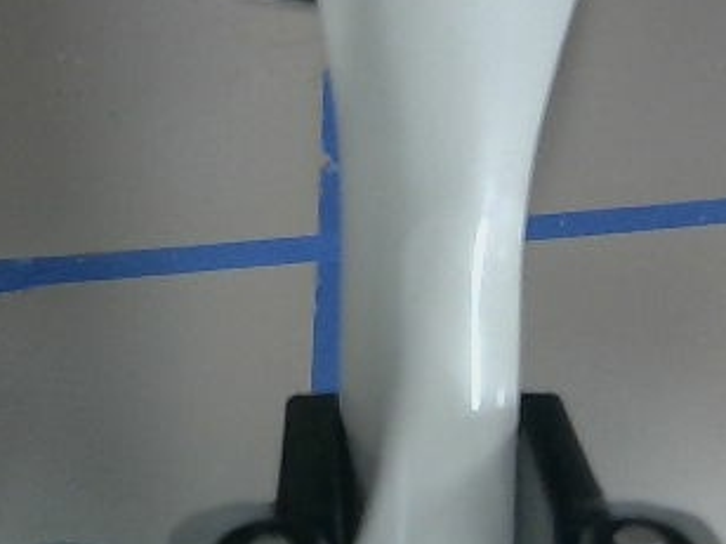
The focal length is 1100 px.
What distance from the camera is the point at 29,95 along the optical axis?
10.72 inches

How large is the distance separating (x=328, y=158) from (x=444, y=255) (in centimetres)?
17.0

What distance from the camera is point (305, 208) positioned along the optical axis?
1.024 ft

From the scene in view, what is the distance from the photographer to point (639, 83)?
31.0cm

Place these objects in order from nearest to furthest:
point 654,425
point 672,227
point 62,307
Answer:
point 62,307 < point 672,227 < point 654,425

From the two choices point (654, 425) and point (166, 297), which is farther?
point (654, 425)

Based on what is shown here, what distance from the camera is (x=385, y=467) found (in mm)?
143

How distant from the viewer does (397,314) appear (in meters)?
0.140

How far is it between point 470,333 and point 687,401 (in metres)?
0.284

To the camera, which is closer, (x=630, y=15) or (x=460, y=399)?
(x=460, y=399)

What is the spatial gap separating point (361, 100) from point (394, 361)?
0.033 m

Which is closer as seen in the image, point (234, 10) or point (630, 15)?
point (234, 10)

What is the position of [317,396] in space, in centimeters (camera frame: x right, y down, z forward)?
(-0.6, 1.7, 15.2)

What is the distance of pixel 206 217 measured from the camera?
307mm

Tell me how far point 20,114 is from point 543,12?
0.178m

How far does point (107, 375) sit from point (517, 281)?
218 mm

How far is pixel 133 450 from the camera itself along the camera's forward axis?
0.358 metres

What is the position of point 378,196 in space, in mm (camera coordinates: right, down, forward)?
(2, -10, 139)

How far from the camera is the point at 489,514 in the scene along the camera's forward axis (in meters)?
0.144

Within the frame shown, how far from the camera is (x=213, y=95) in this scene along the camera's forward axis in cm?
28.3

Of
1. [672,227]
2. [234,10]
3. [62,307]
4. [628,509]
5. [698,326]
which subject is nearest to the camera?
[628,509]

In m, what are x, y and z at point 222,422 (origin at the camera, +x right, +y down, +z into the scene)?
(-0.045, 0.048, 0.359)

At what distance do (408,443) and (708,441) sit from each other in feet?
1.004
